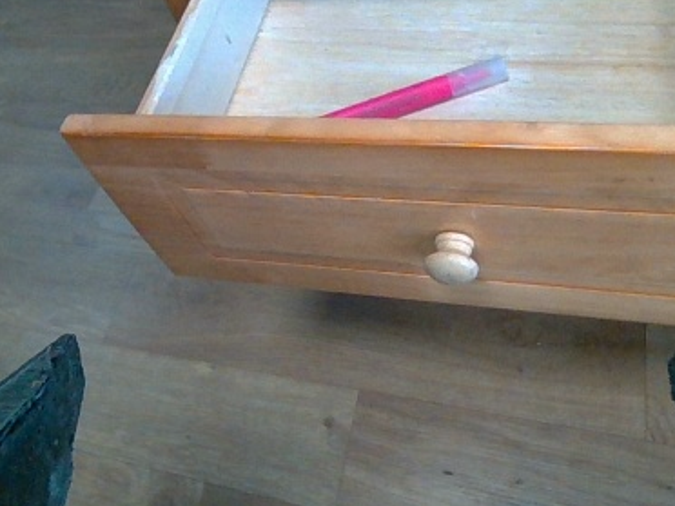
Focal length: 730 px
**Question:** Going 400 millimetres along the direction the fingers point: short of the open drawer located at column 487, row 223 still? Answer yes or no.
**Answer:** No.

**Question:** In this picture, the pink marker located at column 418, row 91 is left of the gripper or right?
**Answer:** Right.

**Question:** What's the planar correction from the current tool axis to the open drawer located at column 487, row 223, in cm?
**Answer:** 7.2 centimetres to the right; 10.4 centimetres down.

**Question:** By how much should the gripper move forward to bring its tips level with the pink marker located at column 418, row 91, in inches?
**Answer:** Approx. 12.9 inches.

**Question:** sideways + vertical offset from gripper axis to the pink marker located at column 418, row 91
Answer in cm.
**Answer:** 5.7 centimetres to the right; 9.3 centimetres down.

